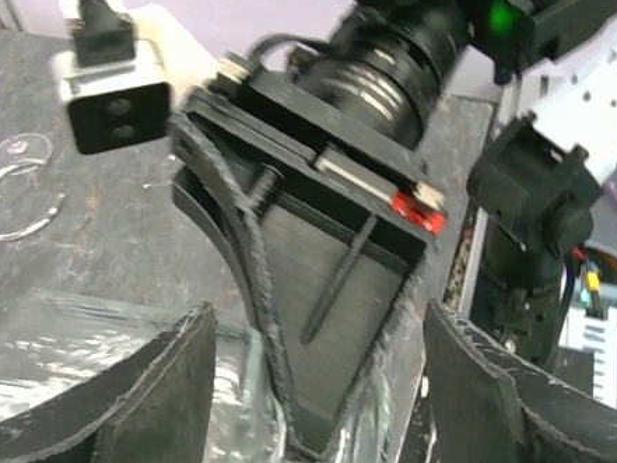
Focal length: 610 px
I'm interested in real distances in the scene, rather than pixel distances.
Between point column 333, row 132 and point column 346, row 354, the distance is 2.9 in.
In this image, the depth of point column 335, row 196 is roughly 8.1 in.
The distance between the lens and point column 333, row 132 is 8.2 in.
